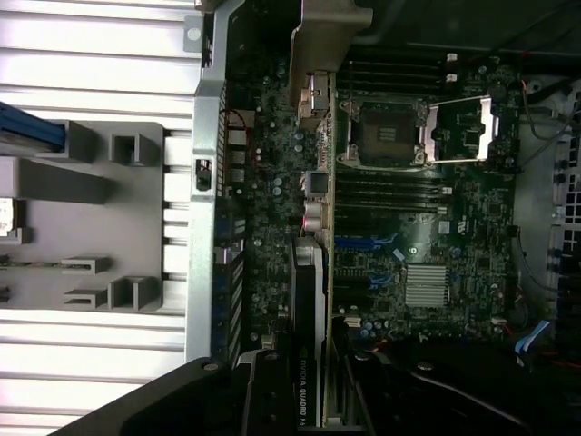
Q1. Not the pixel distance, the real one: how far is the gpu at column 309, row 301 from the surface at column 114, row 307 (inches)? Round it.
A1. About 11 in.

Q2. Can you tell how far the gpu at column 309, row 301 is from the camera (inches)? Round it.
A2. It's about 5 in away.

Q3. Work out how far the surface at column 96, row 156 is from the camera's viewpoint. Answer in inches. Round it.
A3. Its depth is about 15 in.

